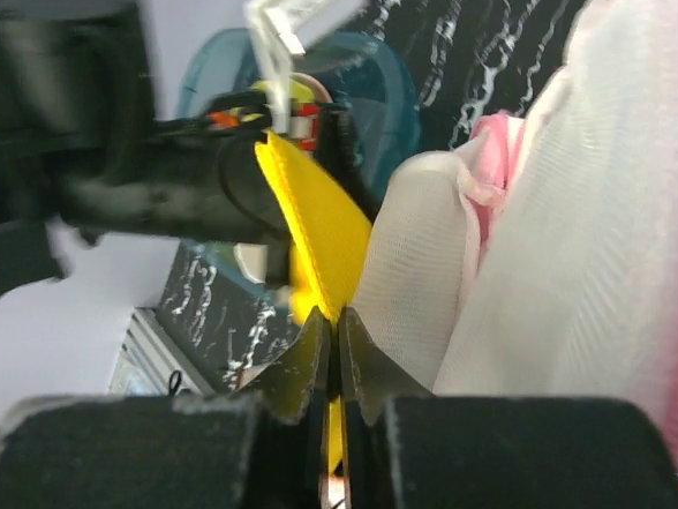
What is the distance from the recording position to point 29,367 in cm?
69.7

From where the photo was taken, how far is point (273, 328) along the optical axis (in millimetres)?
532

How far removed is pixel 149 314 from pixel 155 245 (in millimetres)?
117

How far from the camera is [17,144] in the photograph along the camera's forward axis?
0.179 metres

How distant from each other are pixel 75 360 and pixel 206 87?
0.499 meters

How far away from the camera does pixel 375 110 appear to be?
0.468m

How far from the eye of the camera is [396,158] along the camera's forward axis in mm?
350

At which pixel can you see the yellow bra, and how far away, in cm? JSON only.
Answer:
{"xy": [317, 227], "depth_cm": 14.5}

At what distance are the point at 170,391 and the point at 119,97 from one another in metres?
0.559

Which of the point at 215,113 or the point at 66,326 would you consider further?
the point at 66,326

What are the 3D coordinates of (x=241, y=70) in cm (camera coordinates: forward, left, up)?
(63.0, 13.6, 25.7)

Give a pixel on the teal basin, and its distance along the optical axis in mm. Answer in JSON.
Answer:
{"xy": [369, 83], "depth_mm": 475}

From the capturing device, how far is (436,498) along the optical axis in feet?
0.097

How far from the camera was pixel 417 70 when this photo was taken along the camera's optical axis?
0.440m

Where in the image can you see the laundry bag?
(588, 239)

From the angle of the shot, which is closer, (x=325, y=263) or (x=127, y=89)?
(x=325, y=263)

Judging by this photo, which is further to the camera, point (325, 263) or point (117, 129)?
point (117, 129)

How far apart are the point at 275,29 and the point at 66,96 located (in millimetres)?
87

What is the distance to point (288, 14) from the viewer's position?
19.1cm

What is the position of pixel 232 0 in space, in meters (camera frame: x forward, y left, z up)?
(0.665, 0.158, 0.376)
